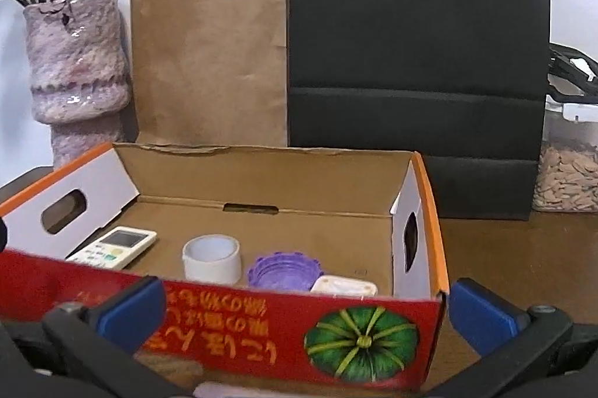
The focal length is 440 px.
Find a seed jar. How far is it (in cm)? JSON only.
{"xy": [577, 159], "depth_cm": 40.7}
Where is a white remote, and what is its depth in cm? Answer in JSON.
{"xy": [114, 246], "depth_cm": 35.0}
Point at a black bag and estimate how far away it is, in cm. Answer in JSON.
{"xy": [416, 37], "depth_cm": 38.7}
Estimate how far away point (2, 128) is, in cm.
62.9
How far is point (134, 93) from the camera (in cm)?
51.9
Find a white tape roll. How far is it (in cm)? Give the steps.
Position in the image: (212, 257)
Endpoints: (182, 260), (241, 260)
Size in the image = 241 - 182 = 59 px
Actual size ≈ 4.5 cm
Depth = focal length * actual size / size in the image = 440 * 4.5 / 59 = 33.6 cm
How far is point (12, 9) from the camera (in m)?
0.546
